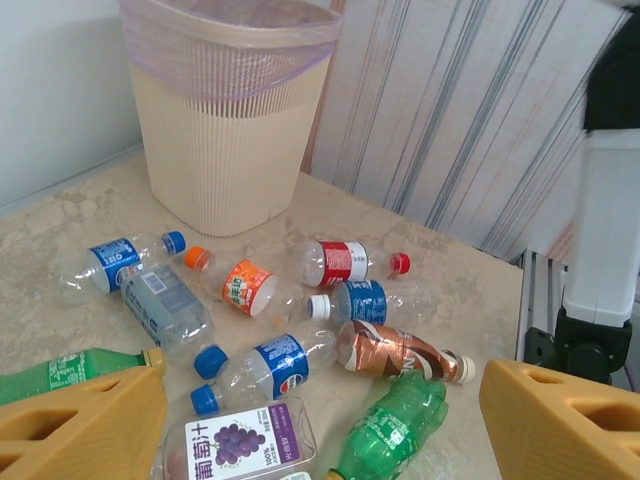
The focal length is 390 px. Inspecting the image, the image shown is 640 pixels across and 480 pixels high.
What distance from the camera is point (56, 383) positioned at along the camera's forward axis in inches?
12.77

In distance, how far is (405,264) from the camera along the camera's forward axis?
57.8cm

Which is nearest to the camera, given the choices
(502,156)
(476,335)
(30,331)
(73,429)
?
(73,429)

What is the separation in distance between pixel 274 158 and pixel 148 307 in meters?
0.257

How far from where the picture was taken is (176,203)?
58.3cm

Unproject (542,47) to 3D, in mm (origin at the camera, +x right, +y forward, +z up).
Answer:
(335, 571, 281)

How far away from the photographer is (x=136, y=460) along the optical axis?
0.266 feet

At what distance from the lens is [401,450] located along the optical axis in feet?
1.125

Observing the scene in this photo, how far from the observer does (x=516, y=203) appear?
2.287ft

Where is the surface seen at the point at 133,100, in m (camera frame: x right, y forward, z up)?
(-0.364, 0.771, 0.273)

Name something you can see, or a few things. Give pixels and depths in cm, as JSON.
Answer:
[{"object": "grape-labelled white bottle", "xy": [235, 440], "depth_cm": 33.7}, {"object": "bin", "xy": [231, 150], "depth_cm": 48.8}]

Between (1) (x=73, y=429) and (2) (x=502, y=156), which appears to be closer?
(1) (x=73, y=429)

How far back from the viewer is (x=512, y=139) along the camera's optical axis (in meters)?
0.649

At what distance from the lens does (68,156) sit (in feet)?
2.302

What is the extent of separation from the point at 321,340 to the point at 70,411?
363mm

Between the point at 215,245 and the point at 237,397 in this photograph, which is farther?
the point at 215,245

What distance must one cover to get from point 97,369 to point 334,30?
0.452m

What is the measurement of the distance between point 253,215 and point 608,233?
43.9cm
